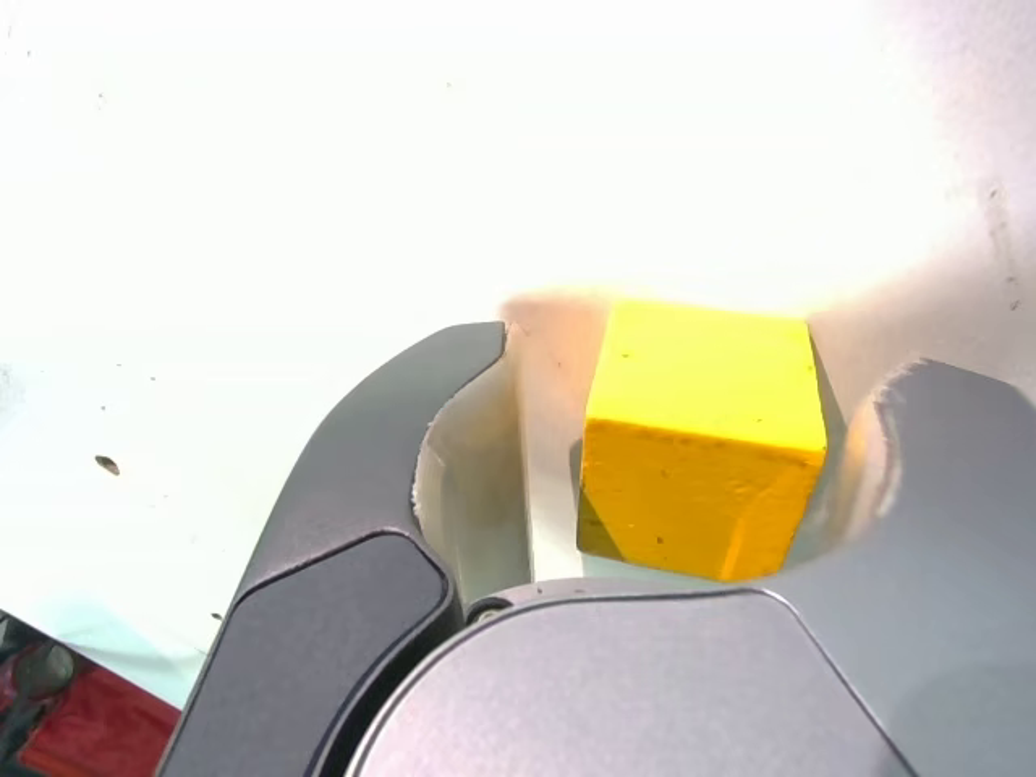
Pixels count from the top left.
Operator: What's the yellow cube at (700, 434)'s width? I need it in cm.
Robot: Roughly 3.8cm.
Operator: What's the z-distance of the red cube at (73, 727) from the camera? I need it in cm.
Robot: Roughly 129.7cm.
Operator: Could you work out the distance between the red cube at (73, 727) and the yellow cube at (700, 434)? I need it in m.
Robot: Roughly 1.672m.
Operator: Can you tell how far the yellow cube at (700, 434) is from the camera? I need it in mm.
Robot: Roughly 101mm.
